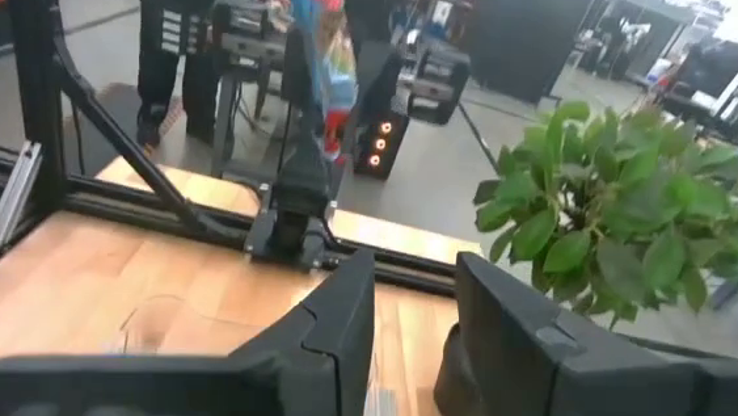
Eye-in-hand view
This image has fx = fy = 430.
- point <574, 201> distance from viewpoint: 13 in
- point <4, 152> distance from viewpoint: 27 in
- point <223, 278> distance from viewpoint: 25 in
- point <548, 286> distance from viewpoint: 13 in
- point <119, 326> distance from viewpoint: 20 in
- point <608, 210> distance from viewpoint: 12 in
